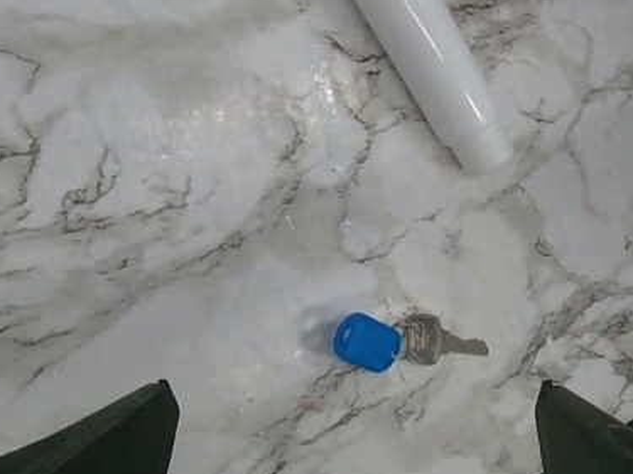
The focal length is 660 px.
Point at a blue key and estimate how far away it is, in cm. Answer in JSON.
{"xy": [365, 343], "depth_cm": 29.1}
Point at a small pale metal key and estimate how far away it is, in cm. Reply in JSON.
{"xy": [429, 339], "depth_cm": 32.7}
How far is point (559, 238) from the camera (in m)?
0.368
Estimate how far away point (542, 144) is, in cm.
35.5
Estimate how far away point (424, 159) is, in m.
0.319
